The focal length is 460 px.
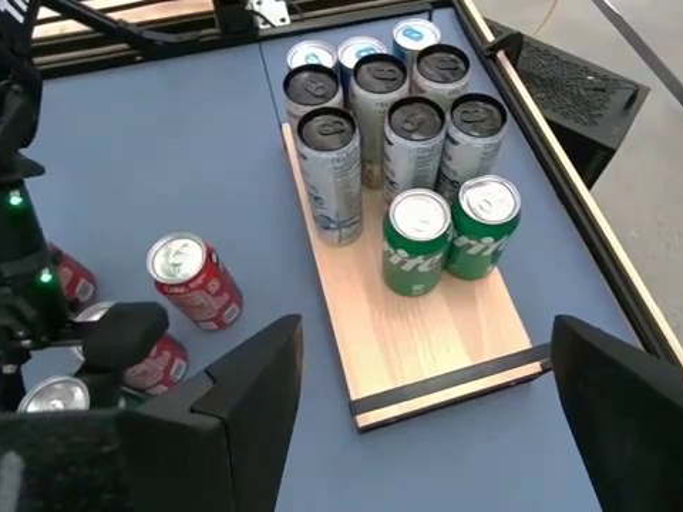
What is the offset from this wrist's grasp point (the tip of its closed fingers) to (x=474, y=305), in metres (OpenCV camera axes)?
(0.121, 0.034, 0.378)

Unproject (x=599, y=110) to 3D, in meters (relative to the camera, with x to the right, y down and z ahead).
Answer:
(0.601, -0.340, 1.017)

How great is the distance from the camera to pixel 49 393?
394 millimetres

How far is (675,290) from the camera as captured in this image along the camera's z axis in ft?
4.402

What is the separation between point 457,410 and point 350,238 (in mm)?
219

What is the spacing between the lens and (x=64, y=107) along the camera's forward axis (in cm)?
72.6

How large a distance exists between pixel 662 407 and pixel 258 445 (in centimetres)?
6.4

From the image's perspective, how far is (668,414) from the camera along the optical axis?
2.44 inches

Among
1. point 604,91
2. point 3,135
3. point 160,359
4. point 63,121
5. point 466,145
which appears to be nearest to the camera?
point 3,135

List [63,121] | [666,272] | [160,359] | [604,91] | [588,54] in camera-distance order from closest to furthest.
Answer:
[160,359] → [63,121] → [604,91] → [666,272] → [588,54]

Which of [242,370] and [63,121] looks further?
[63,121]

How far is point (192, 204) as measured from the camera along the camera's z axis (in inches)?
24.72

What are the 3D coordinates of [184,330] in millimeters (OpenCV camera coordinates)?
(-176, 85, 544)

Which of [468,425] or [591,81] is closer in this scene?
[468,425]

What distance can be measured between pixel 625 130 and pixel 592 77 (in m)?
0.161

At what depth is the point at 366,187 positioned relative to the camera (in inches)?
22.52

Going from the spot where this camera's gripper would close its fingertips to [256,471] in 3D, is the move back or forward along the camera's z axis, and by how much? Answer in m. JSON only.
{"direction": "back", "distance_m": 0.028}

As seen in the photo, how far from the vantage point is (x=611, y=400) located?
76mm

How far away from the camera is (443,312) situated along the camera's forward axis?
1.589 feet

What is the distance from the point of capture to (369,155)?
50.8 cm

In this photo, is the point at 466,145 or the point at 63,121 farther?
the point at 63,121

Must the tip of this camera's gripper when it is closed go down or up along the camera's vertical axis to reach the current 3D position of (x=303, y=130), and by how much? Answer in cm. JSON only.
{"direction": "up", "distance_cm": 13.3}

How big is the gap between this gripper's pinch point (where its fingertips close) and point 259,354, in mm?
44

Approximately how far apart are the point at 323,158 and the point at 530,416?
13.28 inches

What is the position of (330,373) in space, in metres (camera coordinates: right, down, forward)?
(-0.010, 0.128, 0.508)

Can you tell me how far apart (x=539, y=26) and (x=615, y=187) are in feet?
2.984

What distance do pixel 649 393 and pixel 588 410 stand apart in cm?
1.9
